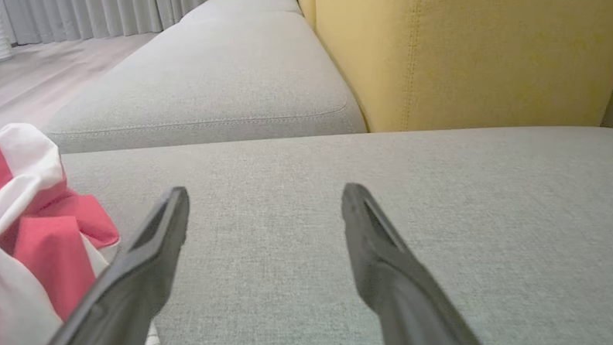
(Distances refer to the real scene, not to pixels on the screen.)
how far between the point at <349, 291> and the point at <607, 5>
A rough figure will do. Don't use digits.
Fifty-one centimetres.
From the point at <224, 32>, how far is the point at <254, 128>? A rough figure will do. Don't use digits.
Fifty-seven centimetres.
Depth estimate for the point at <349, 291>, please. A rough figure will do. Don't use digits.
Twenty-two centimetres.
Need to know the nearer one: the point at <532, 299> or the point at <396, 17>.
The point at <532, 299>.
